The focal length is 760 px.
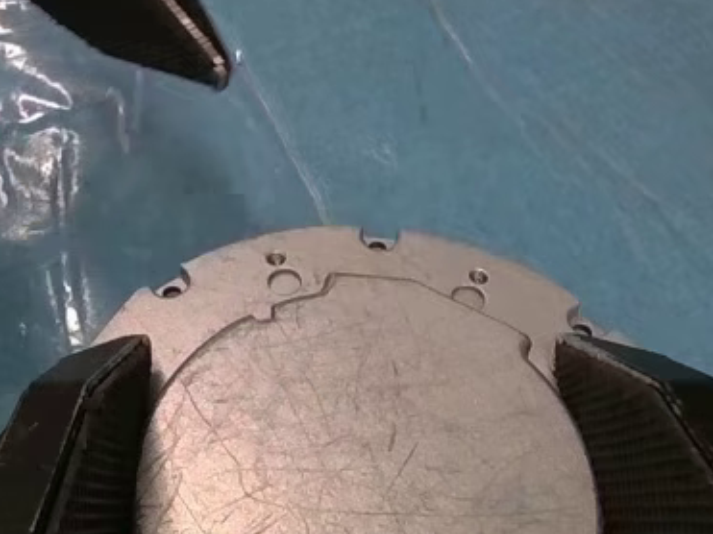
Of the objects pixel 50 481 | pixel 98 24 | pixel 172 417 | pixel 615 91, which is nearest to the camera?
pixel 50 481

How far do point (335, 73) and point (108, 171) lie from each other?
6.3cm

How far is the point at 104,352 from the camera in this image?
3.54 inches

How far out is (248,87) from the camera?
0.618 ft

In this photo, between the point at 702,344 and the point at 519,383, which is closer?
the point at 519,383

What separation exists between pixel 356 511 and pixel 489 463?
0.053 ft

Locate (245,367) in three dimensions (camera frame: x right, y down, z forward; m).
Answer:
(-0.014, 0.013, 0.095)

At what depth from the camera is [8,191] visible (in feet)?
0.535

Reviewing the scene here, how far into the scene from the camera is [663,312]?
15.6 cm

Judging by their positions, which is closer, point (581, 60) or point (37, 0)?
point (37, 0)

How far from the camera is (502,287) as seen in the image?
0.112m

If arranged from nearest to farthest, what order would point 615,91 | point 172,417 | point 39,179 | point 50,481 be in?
point 50,481, point 172,417, point 39,179, point 615,91

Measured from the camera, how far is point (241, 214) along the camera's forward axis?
164 millimetres

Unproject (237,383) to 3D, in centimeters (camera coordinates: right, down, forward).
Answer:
(-1.5, 1.4, 9.3)

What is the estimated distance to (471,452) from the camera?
0.088 m

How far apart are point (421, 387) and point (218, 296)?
31 millimetres

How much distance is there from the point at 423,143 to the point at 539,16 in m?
0.061

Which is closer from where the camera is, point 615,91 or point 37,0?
point 37,0

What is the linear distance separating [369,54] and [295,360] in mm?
123

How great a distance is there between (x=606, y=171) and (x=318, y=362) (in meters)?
0.108

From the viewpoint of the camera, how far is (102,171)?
0.553 ft

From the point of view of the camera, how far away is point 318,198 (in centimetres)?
16.8

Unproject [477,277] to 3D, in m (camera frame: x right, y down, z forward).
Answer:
(0.018, 0.002, 0.115)
